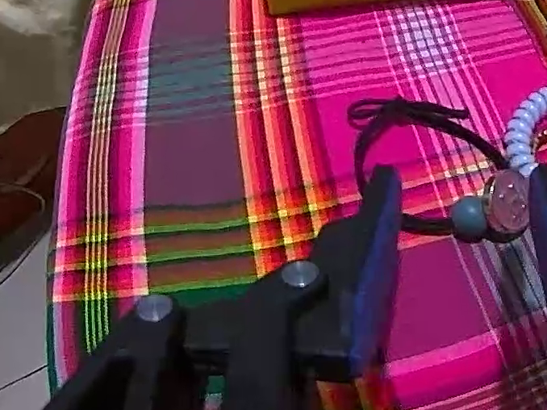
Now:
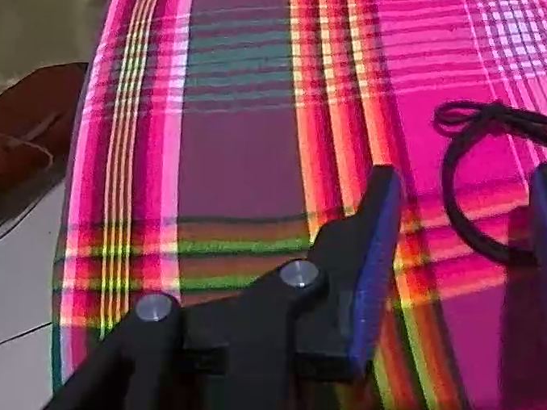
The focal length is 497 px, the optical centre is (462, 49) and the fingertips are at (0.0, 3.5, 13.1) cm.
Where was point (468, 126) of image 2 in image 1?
[375, 119]
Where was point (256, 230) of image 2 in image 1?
[206, 223]
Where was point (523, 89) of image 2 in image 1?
[426, 86]
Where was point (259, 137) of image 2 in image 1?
[207, 143]
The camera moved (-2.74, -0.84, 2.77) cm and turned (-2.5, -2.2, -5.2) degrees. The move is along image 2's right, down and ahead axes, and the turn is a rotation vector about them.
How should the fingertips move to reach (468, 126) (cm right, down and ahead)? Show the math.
In image 1: (375, 119)
Lens distortion: small
Without the rotation = (375, 119) rotated by (2.5, 2.2, 5.2) degrees = (390, 89)
Disparity in x = 390 - 468 = -78 px
Pixels from centre = 390 - 462 = -72 px
Depth = (focal length * move right - pixels from centre * move ahead) / disparity = (497 * (-2.74) - (-72) * 2.77) / (-78) = (-1361.78 - (-199.44)) / (-78) = -1162.34 / (-78) = 14.9 cm
Right of the camera = (x - centre x) * depth / focal length = (468 - 462) * 14.9 / 497 = 0.2 cm
Down from the camera = (y - centre y) * depth / focal length = (126 - 49) * 14.9 / 497 = 2.3 cm
Offset = (right, down, depth) - fingertips = (0.2, 2.3, 14.9) - (0.0, 3.5, 13.1) = (0.2, -1.2, 1.8) cm
If I closed now, would that point be between the fingertips? no
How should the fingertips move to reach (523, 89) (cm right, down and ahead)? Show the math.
In image 1: (426, 86)
Lens distortion: small
Without the rotation = (426, 86) rotated by (2.5, 2.2, 5.2) degrees = (443, 62)
Disparity in x = 443 - 523 = -80 px
Pixels from centre = 443 - 462 = -19 px
Depth = (focal length * move right - pixels from centre * move ahead) / disparity = (497 * (-2.74) - (-19) * 2.77) / (-80) = (-1361.78 - (-52.63)) / (-80) = -1309.15 / (-80) = 16.4 cm
Right of the camera = (x - centre x) * depth / focal length = (523 - 462) * 16.4 / 497 = 2.0 cm
Down from the camera = (y - centre y) * depth / focal length = (89 - 49) * 16.4 / 497 = 1.3 cm
Offset = (right, down, depth) - fingertips = (2.0, 1.3, 16.4) - (0.0, 3.5, 13.1) = (2.0, -2.2, 3.3) cm
If I closed now, would that point be between the fingertips? no
